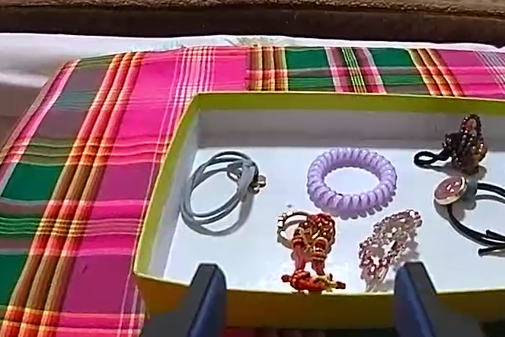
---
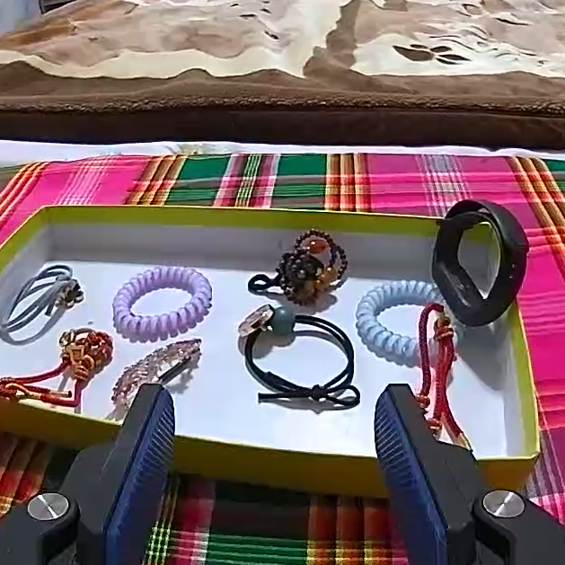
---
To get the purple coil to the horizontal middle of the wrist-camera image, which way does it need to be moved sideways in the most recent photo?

right

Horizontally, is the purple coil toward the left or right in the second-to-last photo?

right

